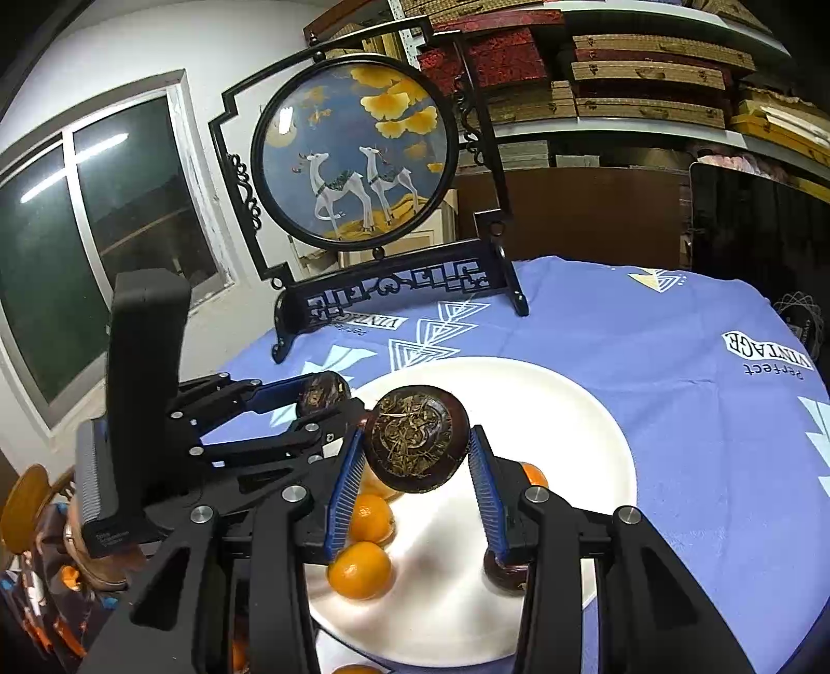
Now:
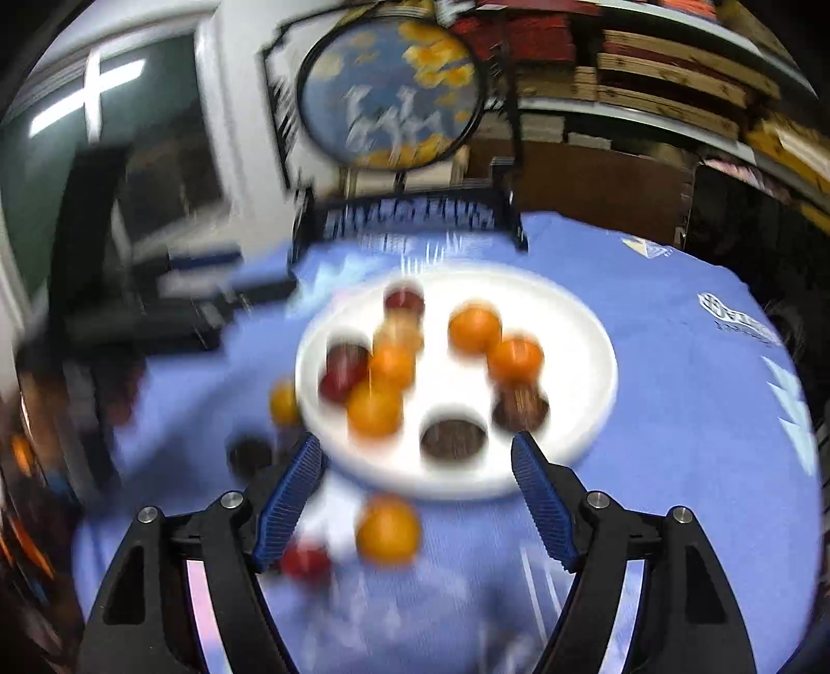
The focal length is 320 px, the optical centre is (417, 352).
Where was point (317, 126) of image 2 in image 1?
[280, 199]
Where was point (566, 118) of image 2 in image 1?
[549, 141]
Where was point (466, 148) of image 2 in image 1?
[451, 191]
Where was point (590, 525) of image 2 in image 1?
on the gripper
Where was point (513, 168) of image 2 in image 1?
[500, 217]
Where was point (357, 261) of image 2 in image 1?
[342, 354]
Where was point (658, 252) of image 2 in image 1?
[671, 282]
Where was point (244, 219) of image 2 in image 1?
[241, 289]
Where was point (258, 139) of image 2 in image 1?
hidden
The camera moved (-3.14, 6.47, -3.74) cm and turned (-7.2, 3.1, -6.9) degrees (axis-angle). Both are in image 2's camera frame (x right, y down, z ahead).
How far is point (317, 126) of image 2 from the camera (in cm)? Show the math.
In image 1: (280, 199)
Lens distortion: too large to triangulate
Depth by eye ≈ 40.8 cm
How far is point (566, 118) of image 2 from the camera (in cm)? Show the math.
In image 1: (549, 141)
Lens distortion: too large to triangulate
Depth by eye ≈ 83.6 cm
